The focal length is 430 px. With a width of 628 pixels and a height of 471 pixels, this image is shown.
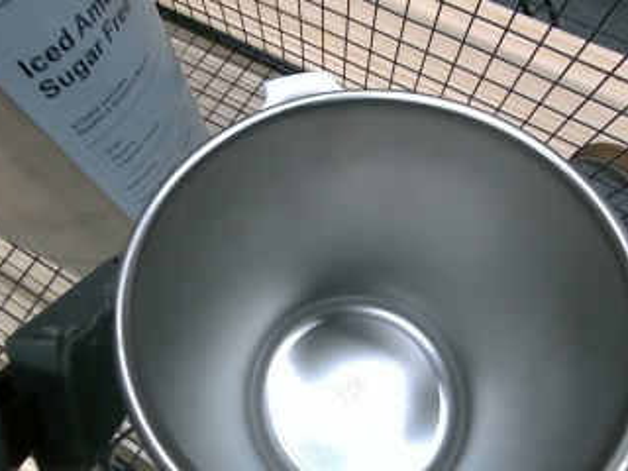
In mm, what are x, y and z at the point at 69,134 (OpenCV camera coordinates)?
(-58, -24, 102)

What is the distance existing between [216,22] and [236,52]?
3.0cm

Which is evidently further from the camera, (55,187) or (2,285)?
(2,285)

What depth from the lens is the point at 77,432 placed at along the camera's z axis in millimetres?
61

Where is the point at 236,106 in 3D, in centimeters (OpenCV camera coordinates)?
(-4.3, -7.1, 23.7)

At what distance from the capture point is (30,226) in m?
0.128

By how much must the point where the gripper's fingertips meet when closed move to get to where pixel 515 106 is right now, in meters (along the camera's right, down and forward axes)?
(0.101, -0.078, 0.123)

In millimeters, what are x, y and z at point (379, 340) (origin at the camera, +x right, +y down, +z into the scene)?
(17, 27, 109)

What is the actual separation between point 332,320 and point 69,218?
83mm

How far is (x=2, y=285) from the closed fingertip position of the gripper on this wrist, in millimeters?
185

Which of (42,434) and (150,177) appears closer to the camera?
(42,434)

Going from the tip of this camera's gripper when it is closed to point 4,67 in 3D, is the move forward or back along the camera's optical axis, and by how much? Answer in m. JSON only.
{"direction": "back", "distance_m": 0.030}

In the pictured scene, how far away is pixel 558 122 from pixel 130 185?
0.722 ft

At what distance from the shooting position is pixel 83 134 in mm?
105

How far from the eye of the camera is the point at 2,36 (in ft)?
0.256

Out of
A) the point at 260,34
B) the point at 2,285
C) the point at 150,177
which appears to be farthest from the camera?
the point at 260,34

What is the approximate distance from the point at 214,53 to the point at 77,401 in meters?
0.231

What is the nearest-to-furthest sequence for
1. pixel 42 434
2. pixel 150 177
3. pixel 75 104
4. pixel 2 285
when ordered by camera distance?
pixel 42 434, pixel 75 104, pixel 150 177, pixel 2 285

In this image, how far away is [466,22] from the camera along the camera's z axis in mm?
255

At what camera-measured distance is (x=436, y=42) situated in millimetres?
251

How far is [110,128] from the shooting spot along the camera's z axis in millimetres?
111

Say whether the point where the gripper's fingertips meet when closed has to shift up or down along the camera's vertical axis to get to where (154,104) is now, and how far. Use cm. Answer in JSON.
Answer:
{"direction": "up", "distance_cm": 4.4}

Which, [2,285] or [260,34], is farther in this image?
[260,34]

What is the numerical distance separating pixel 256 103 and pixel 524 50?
0.161m

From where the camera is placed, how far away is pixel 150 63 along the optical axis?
11.6cm

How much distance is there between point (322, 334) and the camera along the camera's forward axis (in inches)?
4.39

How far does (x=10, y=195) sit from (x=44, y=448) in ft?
0.244
